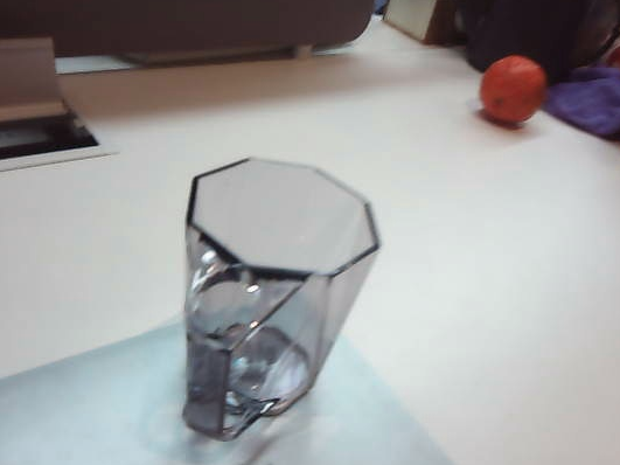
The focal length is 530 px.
> Give me the width of the orange ball at pixel column 513, row 88, please. A rough figure will do.
roughly 3 in
> how far the orange ball at pixel column 513, row 88 from the cup at pixel column 274, row 286
A rough figure will do.
21 in
> Could you check which is nearer to the camera, the orange ball at pixel column 513, row 88 or the cup at pixel column 274, row 286?
I'd say the cup.
